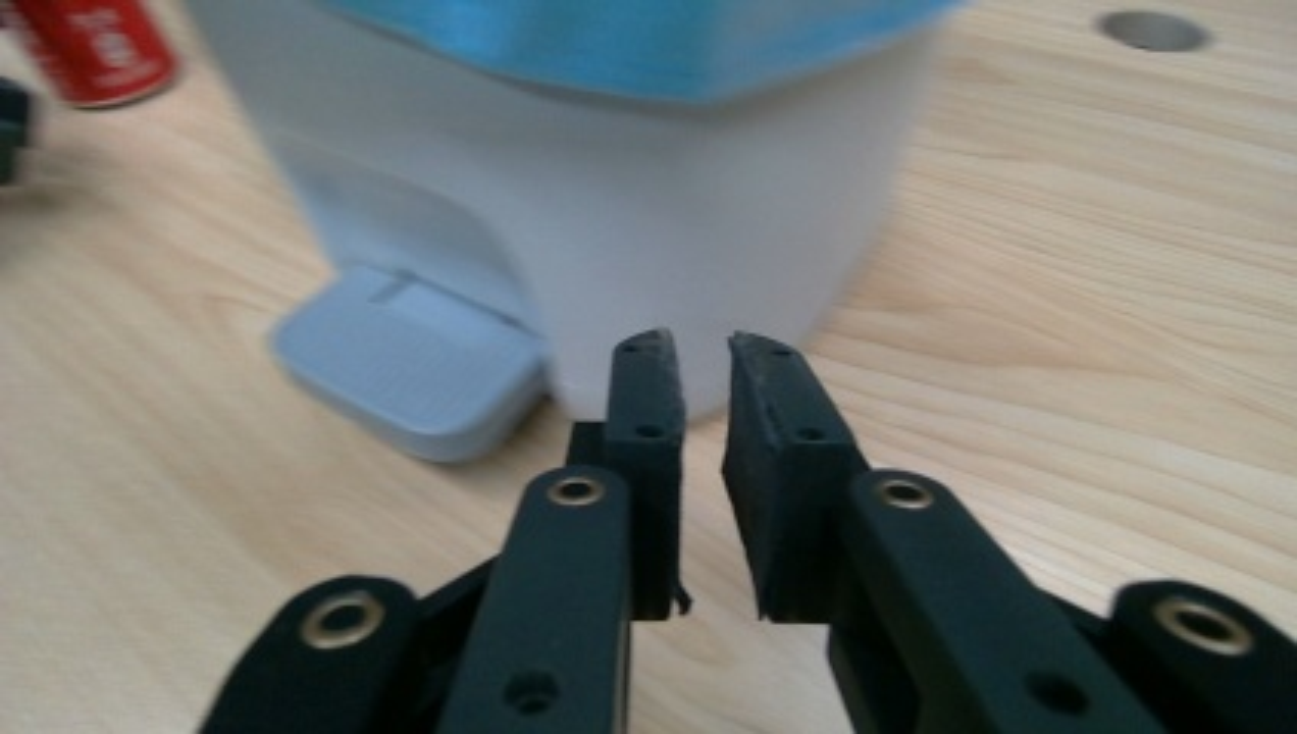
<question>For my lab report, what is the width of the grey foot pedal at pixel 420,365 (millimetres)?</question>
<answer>Best guess: 39 mm.</answer>
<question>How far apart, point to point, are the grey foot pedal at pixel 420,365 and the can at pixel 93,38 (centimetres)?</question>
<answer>That's roughly 27.7 cm.</answer>
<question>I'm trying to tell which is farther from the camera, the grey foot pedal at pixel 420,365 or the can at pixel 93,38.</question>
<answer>Looks like the can.</answer>
